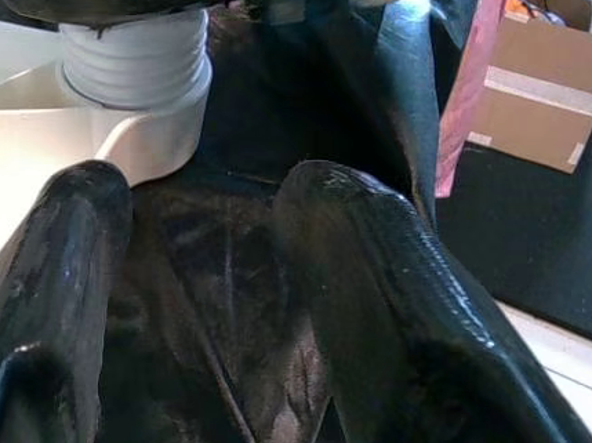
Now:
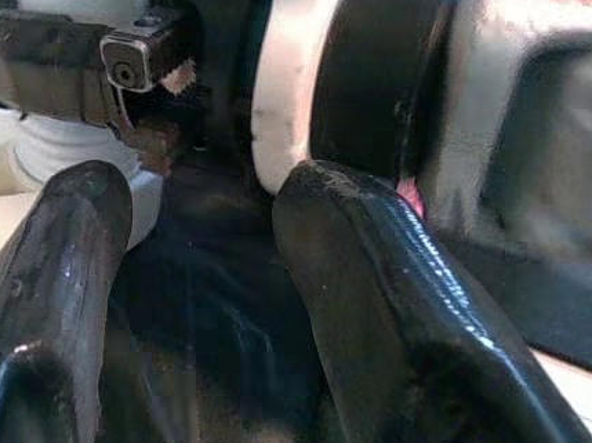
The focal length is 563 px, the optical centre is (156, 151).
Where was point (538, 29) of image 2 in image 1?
out of view
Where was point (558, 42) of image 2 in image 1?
out of view
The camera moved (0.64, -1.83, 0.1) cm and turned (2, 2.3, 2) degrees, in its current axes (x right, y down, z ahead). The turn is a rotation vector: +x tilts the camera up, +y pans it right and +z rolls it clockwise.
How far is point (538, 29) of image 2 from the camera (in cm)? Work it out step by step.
Match in image 1: out of view, so can't triangulate
Depth by eye ≈ 7.9 cm
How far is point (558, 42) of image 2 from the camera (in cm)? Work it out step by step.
Match in image 1: out of view, so can't triangulate
Depth by eye ≈ 7.7 cm
